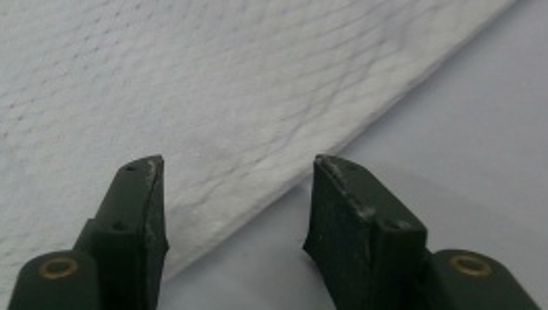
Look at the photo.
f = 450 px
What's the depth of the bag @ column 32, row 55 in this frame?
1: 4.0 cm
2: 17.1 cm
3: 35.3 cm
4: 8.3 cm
2: 17.1 cm
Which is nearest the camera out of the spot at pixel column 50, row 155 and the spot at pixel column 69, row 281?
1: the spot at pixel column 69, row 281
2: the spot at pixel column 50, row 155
1: the spot at pixel column 69, row 281
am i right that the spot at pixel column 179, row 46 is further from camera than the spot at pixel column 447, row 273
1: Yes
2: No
1: Yes
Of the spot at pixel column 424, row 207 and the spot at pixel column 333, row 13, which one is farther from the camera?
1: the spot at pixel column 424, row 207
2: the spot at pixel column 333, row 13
2: the spot at pixel column 333, row 13
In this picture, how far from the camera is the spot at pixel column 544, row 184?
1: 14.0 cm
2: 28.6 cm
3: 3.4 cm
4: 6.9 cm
1: 14.0 cm
